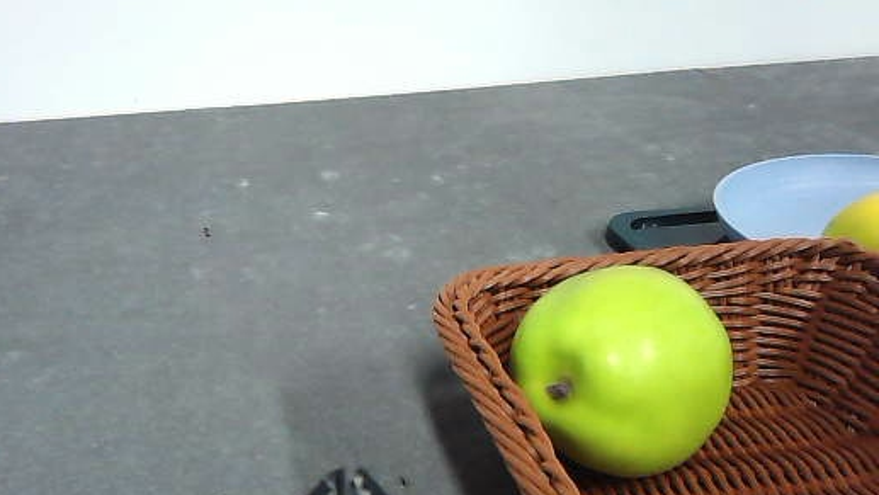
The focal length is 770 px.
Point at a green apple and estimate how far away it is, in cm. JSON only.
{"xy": [619, 363], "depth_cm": 24.4}
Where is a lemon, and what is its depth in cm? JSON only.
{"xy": [854, 223], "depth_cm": 37.3}
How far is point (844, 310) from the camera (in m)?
0.324
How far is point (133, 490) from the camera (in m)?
0.307
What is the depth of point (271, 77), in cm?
73.5
